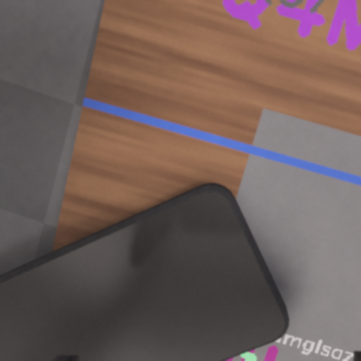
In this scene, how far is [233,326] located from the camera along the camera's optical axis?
0.541 feet

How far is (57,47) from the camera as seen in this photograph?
16.2 centimetres

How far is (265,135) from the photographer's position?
15.6cm

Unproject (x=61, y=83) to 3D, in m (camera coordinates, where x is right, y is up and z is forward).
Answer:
(-0.044, 0.037, 0.164)

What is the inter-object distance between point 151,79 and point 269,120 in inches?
1.80

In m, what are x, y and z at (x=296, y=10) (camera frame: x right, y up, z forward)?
(0.041, 0.059, 0.146)

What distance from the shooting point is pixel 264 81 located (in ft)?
0.501

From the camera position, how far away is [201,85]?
0.511 feet

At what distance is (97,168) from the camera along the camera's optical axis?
0.167 m

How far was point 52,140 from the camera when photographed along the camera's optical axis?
169 mm

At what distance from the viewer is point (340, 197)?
15.7 cm

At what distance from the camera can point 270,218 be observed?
0.533 feet

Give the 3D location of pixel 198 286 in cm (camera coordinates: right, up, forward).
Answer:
(0.7, -4.1, 16.3)
